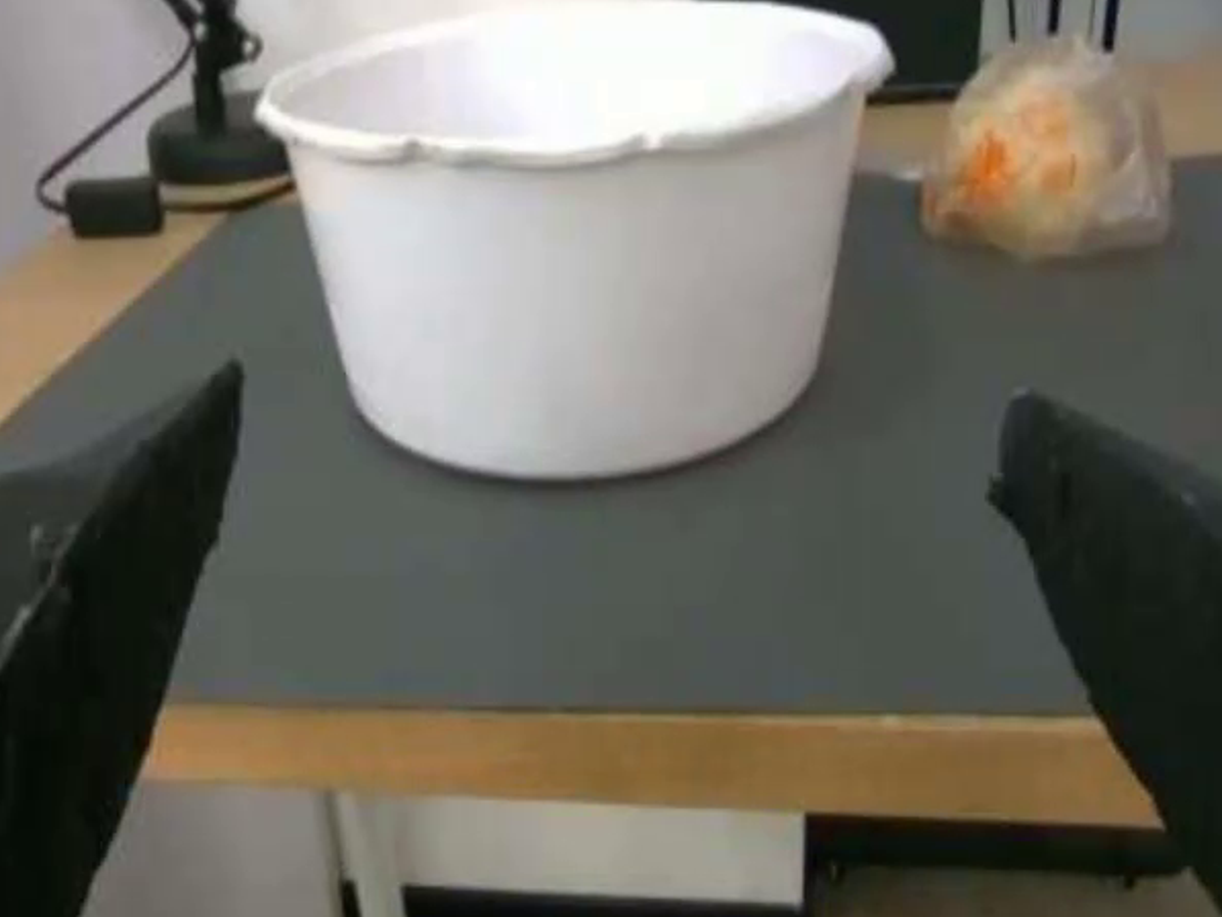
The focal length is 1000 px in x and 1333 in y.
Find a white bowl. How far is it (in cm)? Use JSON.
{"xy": [574, 205], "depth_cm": 28.7}
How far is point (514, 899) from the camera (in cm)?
114.6
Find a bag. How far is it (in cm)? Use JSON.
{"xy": [1051, 164], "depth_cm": 43.7}
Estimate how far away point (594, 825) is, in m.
1.11
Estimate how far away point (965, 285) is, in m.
0.43
